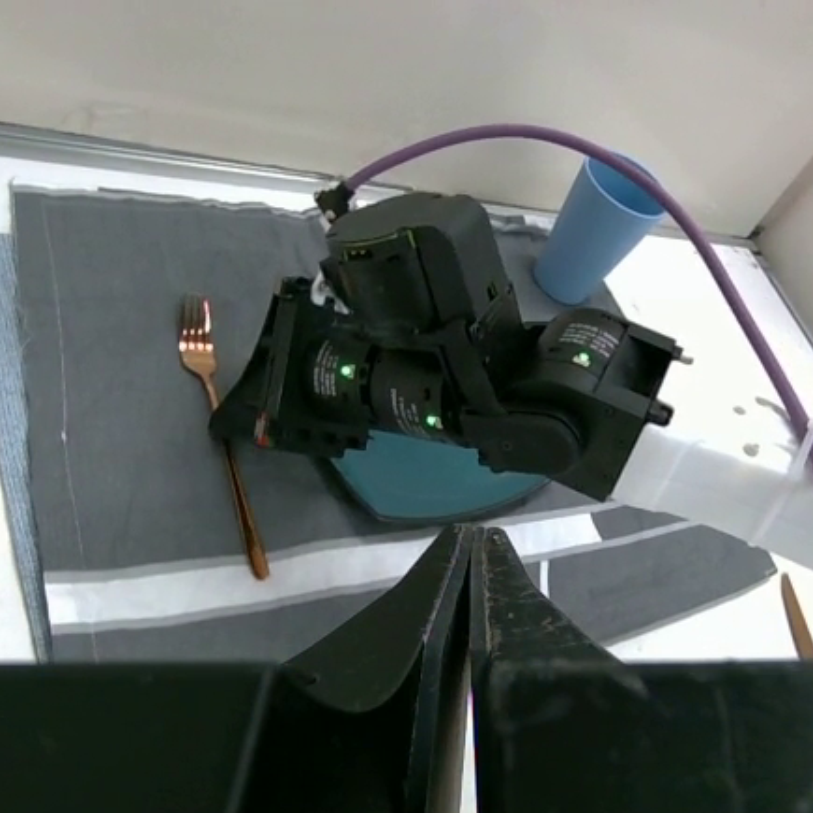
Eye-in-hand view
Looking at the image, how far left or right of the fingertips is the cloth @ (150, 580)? left: 189 mm
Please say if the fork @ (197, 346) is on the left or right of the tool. left
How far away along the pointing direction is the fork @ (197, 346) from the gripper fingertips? roughly 293 mm
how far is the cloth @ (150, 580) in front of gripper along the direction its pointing roughly 123 mm
